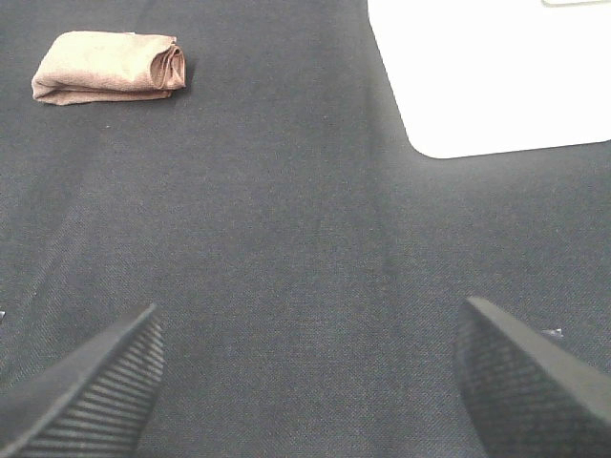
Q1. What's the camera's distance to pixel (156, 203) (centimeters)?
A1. 45.4 centimeters

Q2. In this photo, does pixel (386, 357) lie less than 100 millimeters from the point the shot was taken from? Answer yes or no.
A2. no

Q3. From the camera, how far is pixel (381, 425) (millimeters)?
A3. 324 millimeters

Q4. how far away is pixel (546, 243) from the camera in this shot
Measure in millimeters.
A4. 402 millimeters

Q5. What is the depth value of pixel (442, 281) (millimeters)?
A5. 387 millimeters

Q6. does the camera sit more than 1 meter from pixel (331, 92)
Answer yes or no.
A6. no

